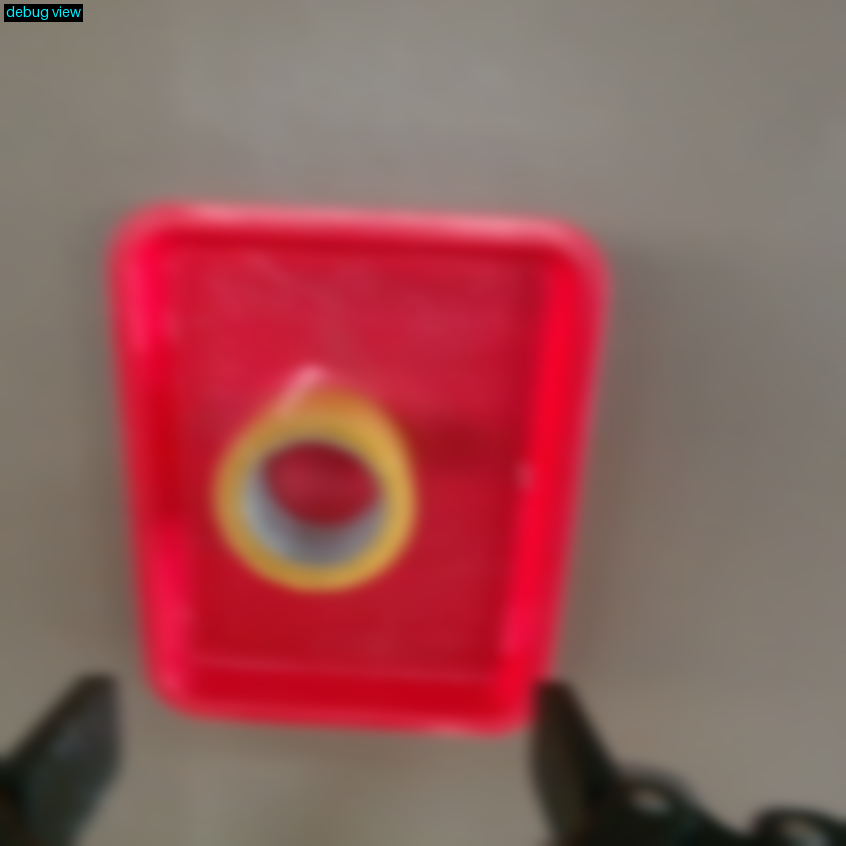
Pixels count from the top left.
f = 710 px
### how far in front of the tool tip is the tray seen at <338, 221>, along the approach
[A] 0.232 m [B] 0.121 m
[A]

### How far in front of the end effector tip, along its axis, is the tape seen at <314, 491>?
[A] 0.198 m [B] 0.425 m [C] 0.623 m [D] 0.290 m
[D]

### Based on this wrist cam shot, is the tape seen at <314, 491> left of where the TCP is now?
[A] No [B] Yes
[B]

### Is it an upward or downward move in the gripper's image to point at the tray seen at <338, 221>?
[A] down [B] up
[B]

